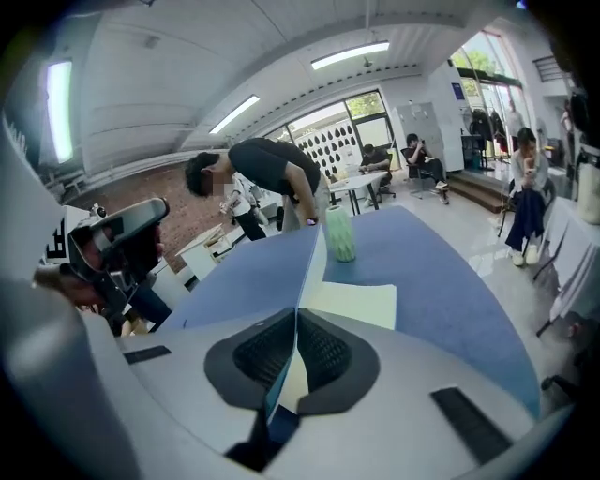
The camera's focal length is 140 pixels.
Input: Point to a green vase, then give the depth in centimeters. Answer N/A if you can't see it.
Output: column 340, row 235, 28.7 cm
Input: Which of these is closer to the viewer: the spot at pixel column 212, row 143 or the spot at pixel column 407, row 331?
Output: The spot at pixel column 407, row 331 is nearer the lens.
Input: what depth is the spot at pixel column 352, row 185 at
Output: Close to 135.8 cm.
